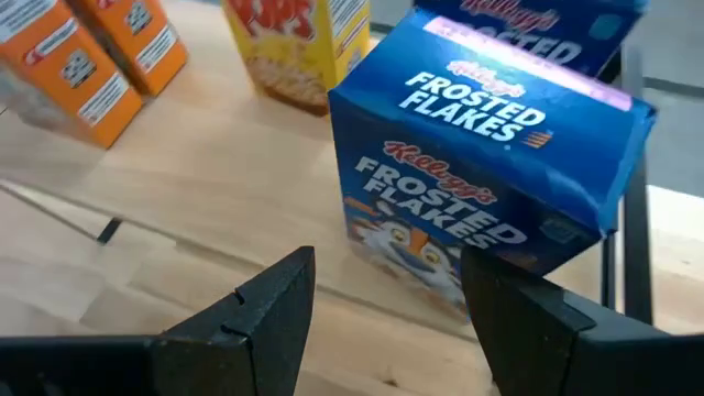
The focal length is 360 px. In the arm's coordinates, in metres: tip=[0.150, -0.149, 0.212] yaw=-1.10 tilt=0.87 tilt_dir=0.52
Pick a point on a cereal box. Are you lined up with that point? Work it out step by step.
Cereal box: pixel (490, 143)
Where the gripper would land, going straight down: (388, 315)
Gap right in the image: about 0.021 m
Gap up in the image: about 0.012 m
Image right, in the arm's axes = (cos(yaw), sin(yaw)) = (cos(-1.10), sin(-1.10)) = (0.454, -0.891)
Image up, in the arm's axes = (-sin(yaw), cos(yaw)) = (0.891, 0.454)
Move = gap right * image right + gap up * image up = 0.021 * (0.454, -0.891) + 0.012 * (0.891, 0.454) = (0.020, -0.013) m
Target = tip + move = (0.150, -0.149) + (0.020, -0.013) = (0.170, -0.162) m
Distance to move = sqrt(0.020^2 + (-0.013)^2) = 0.024 m
Lined up (within 0.02 m)? 0.024 >= 0.02, so no
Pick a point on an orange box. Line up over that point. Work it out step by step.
Orange box: pixel (128, 23)
Where the gripper would land, going straight down: (388, 315)
Gap right in the image: about -0.152 m
Gap up in the image: about 0.159 m
Image right, in the arm's axes = (cos(yaw), sin(yaw)) = (cos(-1.10), sin(-1.10)) = (0.454, -0.891)
Image up, in the arm's axes = (-sin(yaw), cos(yaw)) = (0.891, 0.454)
Move = gap right * image right + gap up * image up = -0.152 * (0.454, -0.891) + 0.159 * (0.891, 0.454) = (0.073, 0.208) m
Target = tip + move = (0.150, -0.149) + (0.073, 0.208) = (0.223, 0.059) m
Distance to move = sqrt(0.073^2 + 0.208^2) = 0.220 m
Lined up to begin with (within 0.02 m)? 0.220 >= 0.02, so no
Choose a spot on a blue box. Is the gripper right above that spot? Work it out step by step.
Blue box: pixel (573, 32)
Where the gripper would land, going straight down: (388, 315)
Gap right in the image: about 0.062 m
Gap up in the image: about 0.069 m
Image right, in the arm's axes = (cos(yaw), sin(yaw)) = (cos(-1.10), sin(-1.10)) = (0.454, -0.891)
Image up, in the arm's axes = (-sin(yaw), cos(yaw)) = (0.891, 0.454)
Move = gap right * image right + gap up * image up = 0.062 * (0.454, -0.891) + 0.069 * (0.891, 0.454) = (0.090, -0.024) m
Target = tip + move = (0.150, -0.149) + (0.090, -0.024) = (0.240, -0.173) m
Distance to move = sqrt(0.090^2 + (-0.024)^2) = 0.093 m
Lined up (within 0.02 m)? 0.093 >= 0.02, so no
